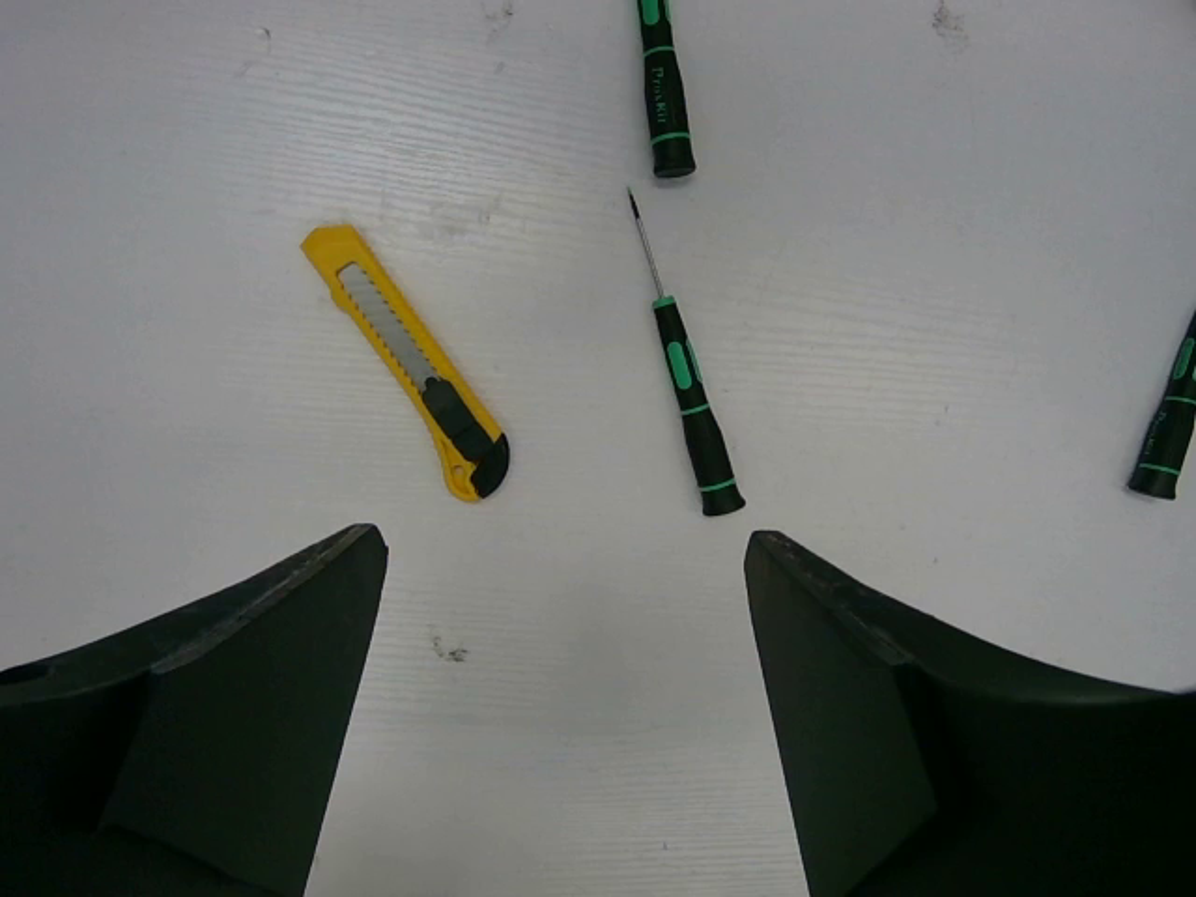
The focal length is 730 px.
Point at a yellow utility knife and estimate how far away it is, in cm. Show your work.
Location: (471, 443)
Edge pixels: (334, 227), (494, 491)
Span in pixels = √((494 - 334)² + (491 - 227)²) = 309 px
Actual span ≈ 12.5 cm
Depth = focal length × actual span / span in pixels = 730 × 12.5 / 309 = 29.5 cm
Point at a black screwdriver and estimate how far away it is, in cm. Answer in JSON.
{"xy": [1161, 462], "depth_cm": 34.9}
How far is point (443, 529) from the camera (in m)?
0.320
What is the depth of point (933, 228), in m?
0.329
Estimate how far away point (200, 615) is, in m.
0.095
